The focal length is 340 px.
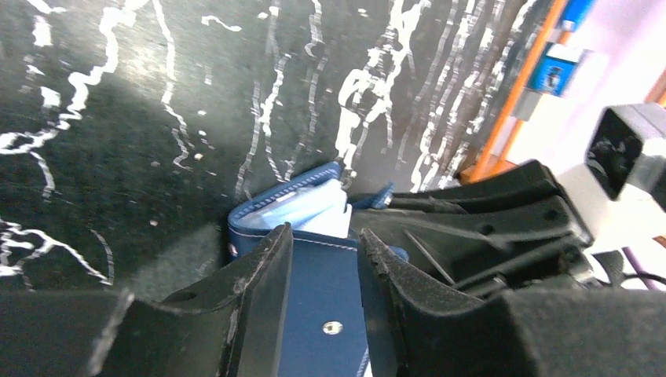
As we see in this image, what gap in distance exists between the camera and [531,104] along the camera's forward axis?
1.642ft

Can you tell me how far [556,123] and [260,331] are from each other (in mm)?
641

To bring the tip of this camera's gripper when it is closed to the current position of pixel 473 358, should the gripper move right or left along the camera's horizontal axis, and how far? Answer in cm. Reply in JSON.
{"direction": "right", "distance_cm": 2.0}

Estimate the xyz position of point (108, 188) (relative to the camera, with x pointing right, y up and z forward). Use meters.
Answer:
(-0.068, 0.001, 0.105)

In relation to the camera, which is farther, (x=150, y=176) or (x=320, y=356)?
(x=320, y=356)

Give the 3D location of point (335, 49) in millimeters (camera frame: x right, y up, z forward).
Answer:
(4, 66, 157)

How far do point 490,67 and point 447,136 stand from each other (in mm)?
89

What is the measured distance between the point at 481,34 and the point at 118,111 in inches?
11.64

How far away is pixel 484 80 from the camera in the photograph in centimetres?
36.5

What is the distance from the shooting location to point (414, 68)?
226 millimetres

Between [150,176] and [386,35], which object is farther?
[386,35]

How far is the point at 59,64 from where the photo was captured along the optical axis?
0.081m

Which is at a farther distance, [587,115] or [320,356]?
[587,115]

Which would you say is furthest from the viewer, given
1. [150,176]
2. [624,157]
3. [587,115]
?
[587,115]

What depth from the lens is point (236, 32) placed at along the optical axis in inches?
4.48

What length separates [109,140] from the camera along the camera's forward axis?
99mm

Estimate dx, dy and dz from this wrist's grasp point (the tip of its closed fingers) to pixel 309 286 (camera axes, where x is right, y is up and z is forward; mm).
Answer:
(-6, -25, 5)

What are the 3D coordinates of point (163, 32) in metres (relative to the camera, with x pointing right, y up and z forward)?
(-0.047, 0.046, 0.096)

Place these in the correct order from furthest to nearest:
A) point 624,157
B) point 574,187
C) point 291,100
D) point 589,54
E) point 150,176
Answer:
point 589,54, point 574,187, point 624,157, point 291,100, point 150,176

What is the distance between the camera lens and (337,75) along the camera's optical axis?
0.167 meters

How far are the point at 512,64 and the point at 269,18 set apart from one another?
0.406m

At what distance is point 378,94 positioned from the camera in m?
0.205

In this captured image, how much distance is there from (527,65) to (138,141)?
0.438m

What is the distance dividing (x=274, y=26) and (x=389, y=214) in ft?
0.402

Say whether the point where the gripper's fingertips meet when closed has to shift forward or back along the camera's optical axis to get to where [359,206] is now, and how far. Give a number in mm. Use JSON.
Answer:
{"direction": "forward", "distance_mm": 63}

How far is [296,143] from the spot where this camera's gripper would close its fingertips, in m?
0.047

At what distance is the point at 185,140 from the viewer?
118mm
